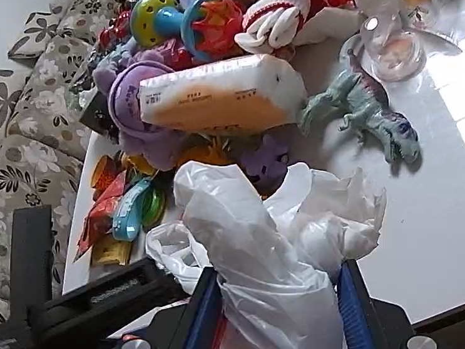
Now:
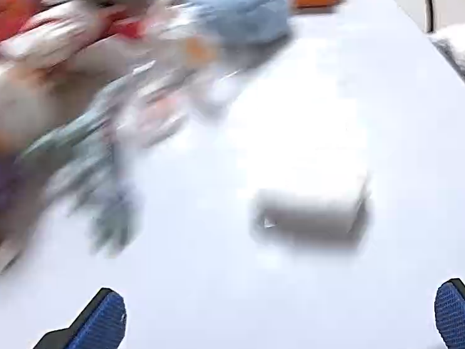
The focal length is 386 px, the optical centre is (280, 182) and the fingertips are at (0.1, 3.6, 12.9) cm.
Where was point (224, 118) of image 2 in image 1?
[455, 42]
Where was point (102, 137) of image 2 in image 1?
[366, 84]
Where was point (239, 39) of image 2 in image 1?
out of view
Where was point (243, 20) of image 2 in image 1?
out of view
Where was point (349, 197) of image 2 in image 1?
out of view
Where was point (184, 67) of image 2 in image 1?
[401, 12]
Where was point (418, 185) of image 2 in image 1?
out of view
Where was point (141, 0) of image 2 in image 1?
out of view
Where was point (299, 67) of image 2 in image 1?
out of view
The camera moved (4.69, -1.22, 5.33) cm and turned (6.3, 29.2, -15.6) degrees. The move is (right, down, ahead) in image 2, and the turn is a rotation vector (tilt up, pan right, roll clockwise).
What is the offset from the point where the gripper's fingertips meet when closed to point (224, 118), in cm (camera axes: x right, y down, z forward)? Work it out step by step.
Match in image 1: (455, 42)
Lens distortion: too large to triangulate
Depth ~ 25.2 cm
Right of the camera = (x - centre x) * depth / focal length = (224 - 280) * 25.2 / 386 = -3.7 cm
Down from the camera = (y - centre y) * depth / focal length = (118 - 182) * 25.2 / 386 = -4.2 cm
Offset = (right, down, depth) - fingertips = (-3.7, -4.2, 25.2) - (0.1, 3.6, 12.9) = (-3.8, -7.8, 12.3) cm
Between the fingers? no
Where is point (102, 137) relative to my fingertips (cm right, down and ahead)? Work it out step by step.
Match in image 1: (366, 84)
Lens distortion: too large to triangulate
Depth ~ 23.2 cm
Right of the camera ~ -11.6 cm
Down from the camera ~ -2.9 cm
Offset = (right, down, depth) - fingertips = (-11.6, -2.9, 23.2) - (0.1, 3.6, 12.9) = (-11.7, -6.5, 10.3) cm
Between the fingers? no
